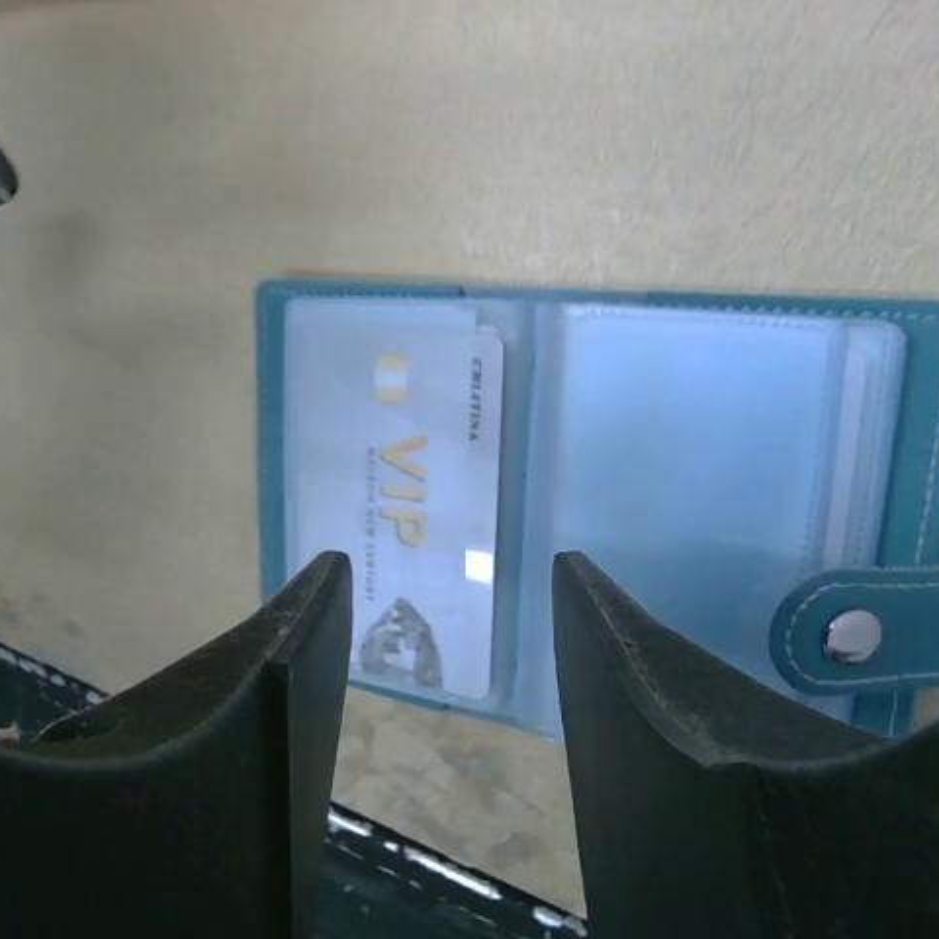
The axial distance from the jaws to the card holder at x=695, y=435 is three centimetres.
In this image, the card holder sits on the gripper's right.
